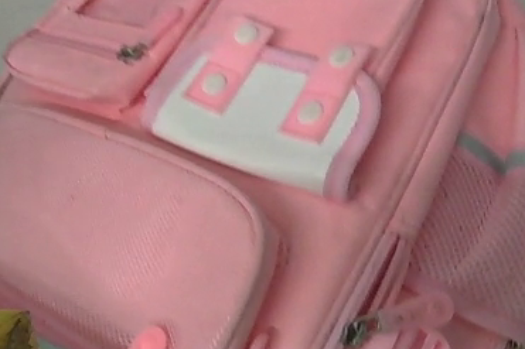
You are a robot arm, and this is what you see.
Query: Need the left-right offset of the bag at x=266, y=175 wrt the fingertips. Give it in mm. Roughly is fine.
Result: left: 19
Query: Give the along-axis distance from the fingertip plane to the bag. Give it in mm. Roughly is fine. Digits only.
Result: 148
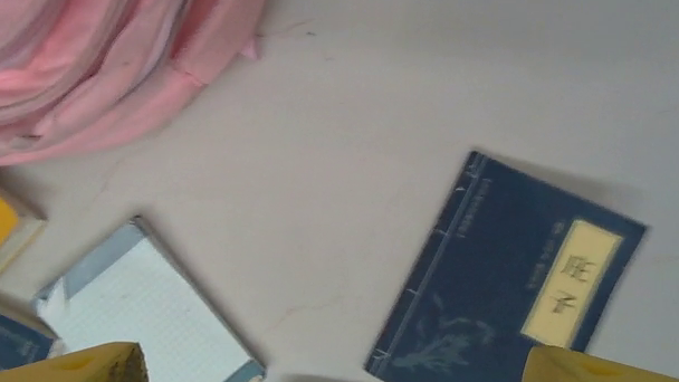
Query: Need the left-right offset of the bag fabric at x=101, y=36 wrt the fingertips. Give it in mm. Roughly is fine.
Result: left: 141
Query: Give the along-axis distance from the fingertip plane to the bag fabric. Give it in mm. Roughly is fine. Digits only.
Result: 211
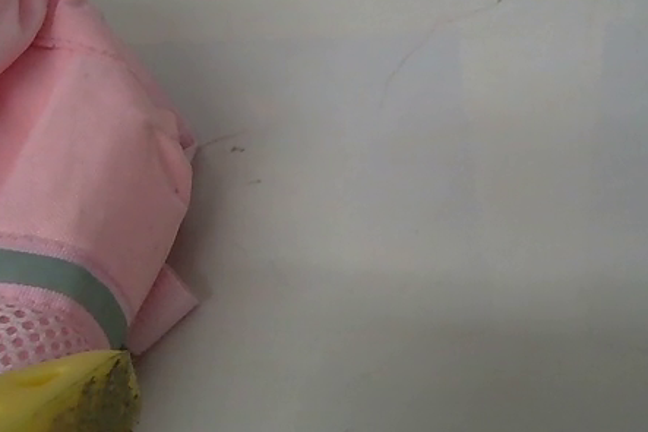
Query: Need the left-right offset of the pink fabric at x=68, y=147 wrt the fingertips. Give it in mm. Roughly is fine.
Result: left: 103
Query: Give the along-axis distance from the fingertip plane to the pink fabric at x=68, y=147. Give it in mm. Roughly is fine. Digits only.
Result: 84
